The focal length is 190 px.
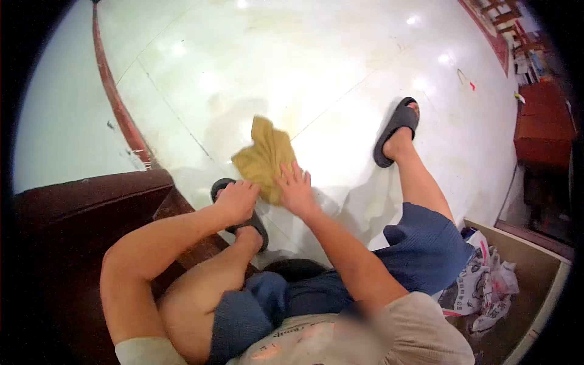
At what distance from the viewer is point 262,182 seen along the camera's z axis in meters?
0.544

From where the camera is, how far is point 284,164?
0.551 meters

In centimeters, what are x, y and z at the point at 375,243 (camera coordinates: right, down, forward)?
(28.2, 22.8, 61.7)

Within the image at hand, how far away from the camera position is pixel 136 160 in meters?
0.415

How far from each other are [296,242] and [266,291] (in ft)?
0.913

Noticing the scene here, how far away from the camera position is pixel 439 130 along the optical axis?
23.13 inches

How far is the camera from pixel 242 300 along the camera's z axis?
27.4cm

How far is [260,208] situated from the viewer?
57.0 centimetres

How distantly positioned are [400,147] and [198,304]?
0.618 metres

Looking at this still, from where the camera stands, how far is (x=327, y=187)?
0.604 meters

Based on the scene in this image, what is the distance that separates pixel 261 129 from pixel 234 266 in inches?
15.24

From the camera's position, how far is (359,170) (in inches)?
23.37

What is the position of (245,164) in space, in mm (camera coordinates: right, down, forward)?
(-158, -49, 536)

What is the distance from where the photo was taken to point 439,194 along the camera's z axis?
0.350 metres

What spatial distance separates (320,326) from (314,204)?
309 millimetres

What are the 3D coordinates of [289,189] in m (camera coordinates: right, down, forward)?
(-0.028, 0.023, 0.519)
